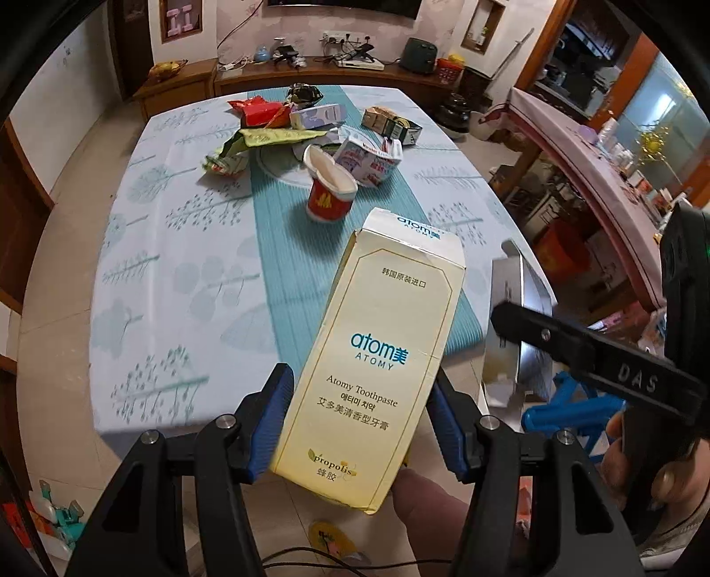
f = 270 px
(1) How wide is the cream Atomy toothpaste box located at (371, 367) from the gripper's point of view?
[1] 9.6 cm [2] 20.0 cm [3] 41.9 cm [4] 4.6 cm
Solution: [4] 4.6 cm
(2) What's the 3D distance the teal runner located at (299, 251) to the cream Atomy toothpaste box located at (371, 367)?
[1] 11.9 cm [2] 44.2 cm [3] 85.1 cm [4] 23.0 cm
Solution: [4] 23.0 cm
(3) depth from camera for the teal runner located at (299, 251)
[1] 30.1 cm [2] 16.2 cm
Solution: [1] 30.1 cm
